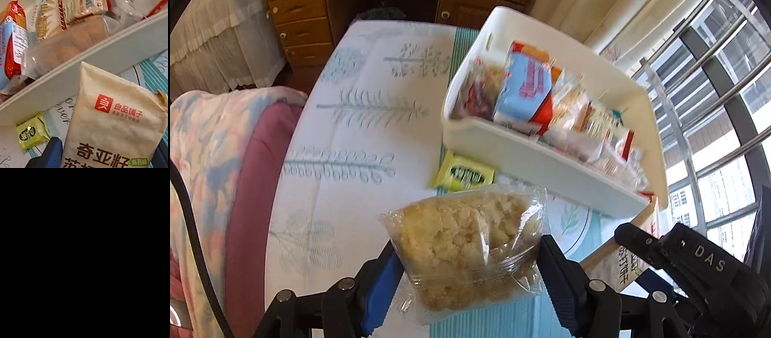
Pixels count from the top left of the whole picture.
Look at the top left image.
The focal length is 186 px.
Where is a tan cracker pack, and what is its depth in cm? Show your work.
Position in the image: (111, 144)
Edges: (65, 138), (151, 159)
Size in the image = √((151 − 65)² + (159 − 138)²) = 89 px
Real size ≈ 5.4 cm
Distance = focal length × real size / size in the image = 186 × 5.4 / 89 = 11.3 cm
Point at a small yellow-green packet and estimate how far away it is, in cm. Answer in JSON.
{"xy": [31, 131], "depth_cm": 25.7}
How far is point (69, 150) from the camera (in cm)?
10.8
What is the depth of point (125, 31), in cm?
14.8
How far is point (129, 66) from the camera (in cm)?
22.9
